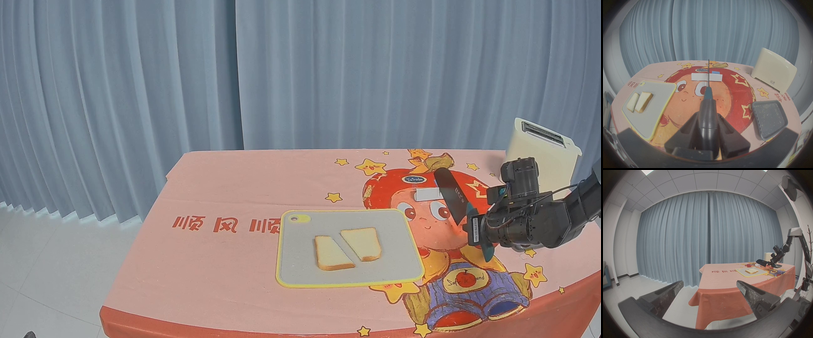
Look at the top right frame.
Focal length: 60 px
[request] Measured from the camera, is the white strip at x=699, y=76 farther than the knife at x=708, y=96?
[A] No
[B] Yes
[reply] B
[request] Can you estimate how far the knife at x=708, y=96 is from the white strip at x=699, y=76?
[A] 25 centimeters
[B] 14 centimeters
[C] 80 centimeters
[D] 45 centimeters
[reply] B
[request] What's the distance to the board at x=659, y=102 from the camera position?
[A] 13 centimeters
[B] 26 centimeters
[reply] A
[request] Is the spot at x=705, y=111 in front of the spot at x=738, y=47, as seen from the camera?
[A] Yes
[B] No
[reply] A
[request] What's the camera depth reading for the spot at x=661, y=58?
[A] 48 centimeters
[B] 84 centimeters
[reply] B
